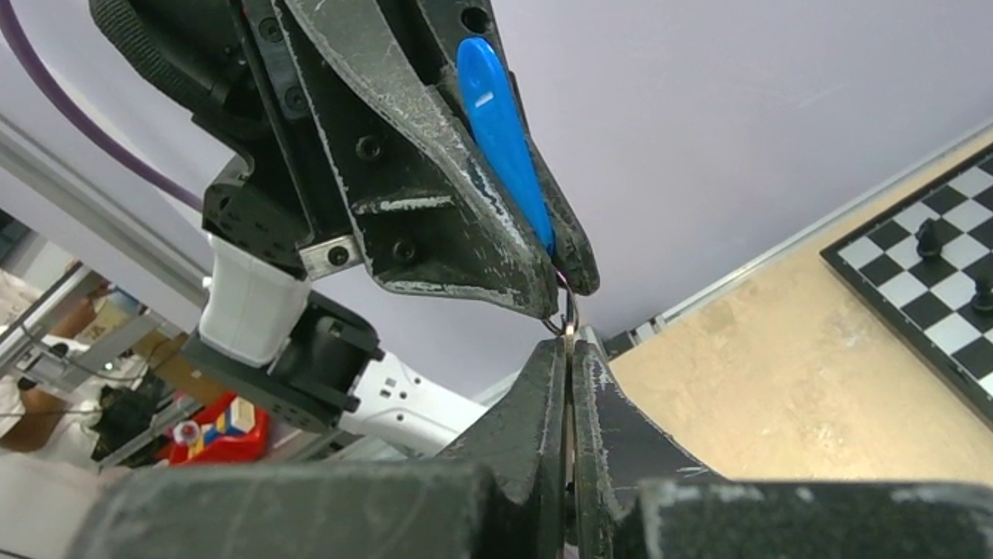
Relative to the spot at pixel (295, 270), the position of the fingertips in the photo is lower.
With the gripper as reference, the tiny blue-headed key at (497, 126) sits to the left.
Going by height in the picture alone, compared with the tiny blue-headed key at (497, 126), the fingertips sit lower.
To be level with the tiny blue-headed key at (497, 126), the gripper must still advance 1.2 inches.
